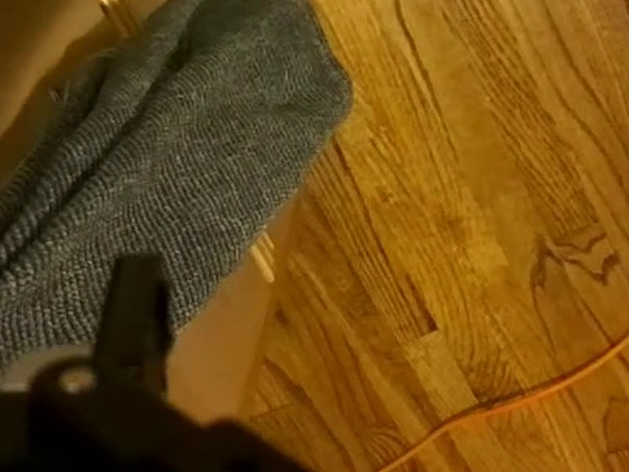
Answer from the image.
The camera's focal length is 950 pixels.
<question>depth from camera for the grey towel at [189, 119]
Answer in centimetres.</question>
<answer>Around 48.0 centimetres</answer>
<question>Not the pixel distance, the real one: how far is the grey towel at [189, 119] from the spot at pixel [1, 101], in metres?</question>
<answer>Around 0.097 metres</answer>
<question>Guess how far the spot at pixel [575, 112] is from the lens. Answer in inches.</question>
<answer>Around 44.1 inches</answer>
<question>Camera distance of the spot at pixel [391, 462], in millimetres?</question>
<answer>Around 1376 millimetres</answer>
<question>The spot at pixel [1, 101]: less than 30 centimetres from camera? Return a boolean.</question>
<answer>False</answer>
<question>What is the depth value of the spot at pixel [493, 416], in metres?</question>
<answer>Around 1.318 metres</answer>
